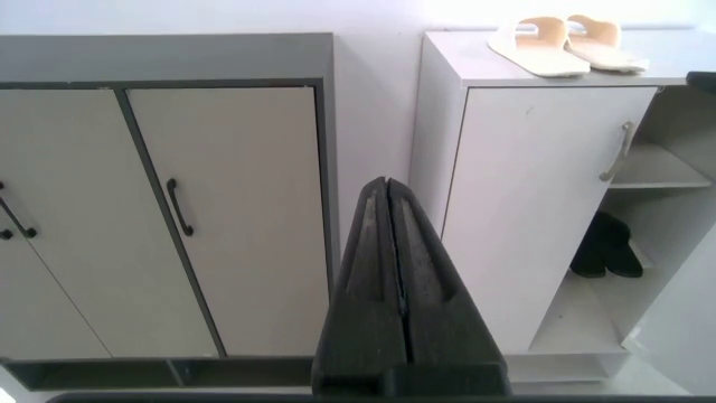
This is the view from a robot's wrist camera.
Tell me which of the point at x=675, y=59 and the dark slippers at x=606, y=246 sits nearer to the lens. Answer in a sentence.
Between the point at x=675, y=59 and the dark slippers at x=606, y=246, the one closer to the camera is the point at x=675, y=59.

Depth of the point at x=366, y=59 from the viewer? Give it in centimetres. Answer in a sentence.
Relative to the camera, the point at x=366, y=59 sits at a depth of 78.7 cm.

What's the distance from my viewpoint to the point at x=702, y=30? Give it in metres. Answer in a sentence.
The point at x=702, y=30 has a depth from the camera of 0.819 m.

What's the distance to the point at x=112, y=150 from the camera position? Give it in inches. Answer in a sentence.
Along the camera's viewing axis, the point at x=112, y=150 is 21.4 in out.

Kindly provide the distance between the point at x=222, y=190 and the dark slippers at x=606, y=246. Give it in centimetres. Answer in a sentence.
The straight-line distance between the point at x=222, y=190 and the dark slippers at x=606, y=246 is 86.9 cm.

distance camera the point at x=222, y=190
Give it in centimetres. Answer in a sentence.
Relative to the camera, the point at x=222, y=190 sits at a depth of 59.1 cm.

